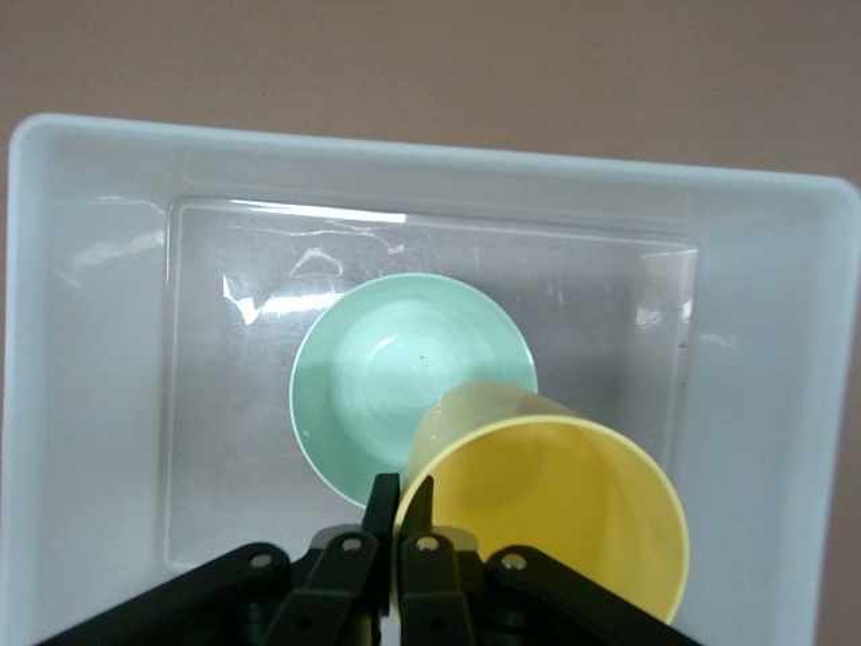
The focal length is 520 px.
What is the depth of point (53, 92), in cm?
28.5
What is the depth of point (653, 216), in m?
0.254
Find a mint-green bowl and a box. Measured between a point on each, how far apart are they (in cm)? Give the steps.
Mint-green bowl: pixel (405, 337), depth ≈ 29.6 cm
Box: pixel (680, 296), depth ≈ 29.8 cm
Offset across the image ≈ 15.9 cm
Depth offset = 29.8 - 29.6 = 0.2 cm
Distance = sqrt(offset across the image^2 + depth offset^2) = sqrt(15.9^2 + 0.2^2) = 15.9 cm
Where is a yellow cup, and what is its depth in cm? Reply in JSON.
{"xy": [528, 471], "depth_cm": 20.9}
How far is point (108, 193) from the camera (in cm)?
23.3
